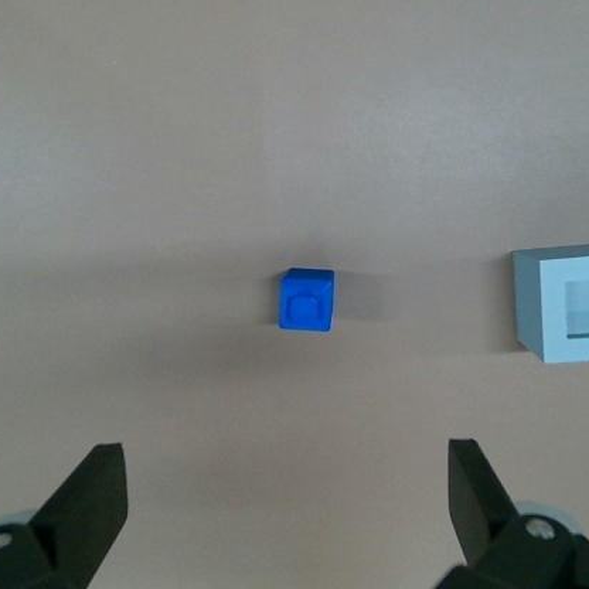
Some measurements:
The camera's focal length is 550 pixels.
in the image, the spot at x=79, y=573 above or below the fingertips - Below.
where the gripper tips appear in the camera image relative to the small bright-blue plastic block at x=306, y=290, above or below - Below.
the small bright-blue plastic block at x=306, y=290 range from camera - 480 mm.
